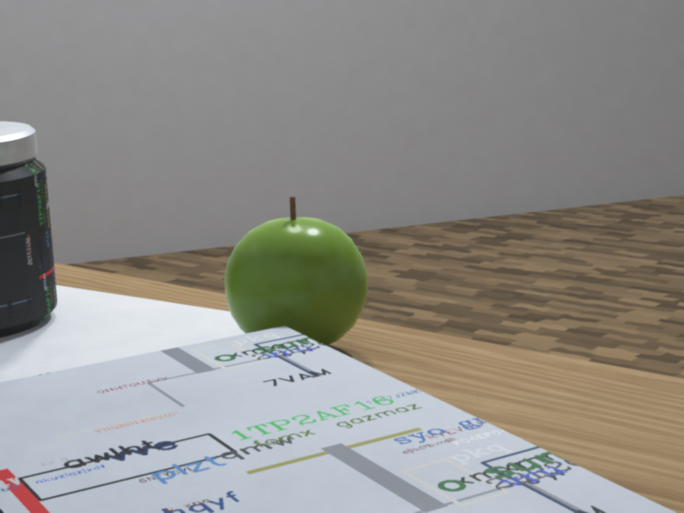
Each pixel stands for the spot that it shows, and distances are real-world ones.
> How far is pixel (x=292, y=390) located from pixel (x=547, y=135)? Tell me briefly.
~3415 mm
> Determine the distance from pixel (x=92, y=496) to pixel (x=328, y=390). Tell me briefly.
111 mm
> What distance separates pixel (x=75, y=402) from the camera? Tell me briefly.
Close to 473 mm.
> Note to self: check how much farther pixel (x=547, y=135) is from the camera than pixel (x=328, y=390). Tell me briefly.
Looks like 3338 mm.
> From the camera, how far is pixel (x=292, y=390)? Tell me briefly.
Roughly 477 mm.
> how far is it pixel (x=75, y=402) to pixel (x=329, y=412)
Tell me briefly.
Somewhere around 92 mm.
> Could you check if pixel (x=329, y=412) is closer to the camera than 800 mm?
yes
